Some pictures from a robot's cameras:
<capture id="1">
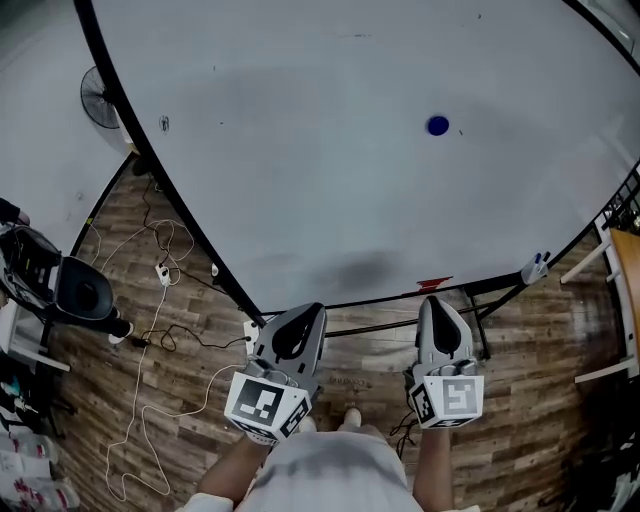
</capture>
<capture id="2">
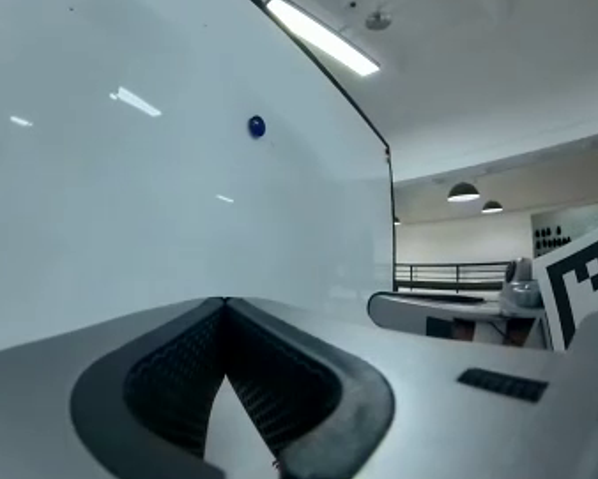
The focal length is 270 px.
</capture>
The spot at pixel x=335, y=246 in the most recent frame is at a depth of 53 cm.
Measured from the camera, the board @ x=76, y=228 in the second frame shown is 16 cm away.
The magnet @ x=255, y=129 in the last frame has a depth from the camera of 32 cm.
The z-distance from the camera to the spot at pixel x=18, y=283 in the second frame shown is 12 cm.
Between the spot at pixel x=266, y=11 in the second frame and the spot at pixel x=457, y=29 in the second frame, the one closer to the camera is the spot at pixel x=266, y=11 in the second frame.
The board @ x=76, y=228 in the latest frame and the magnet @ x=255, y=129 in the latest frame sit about 24 cm from each other.
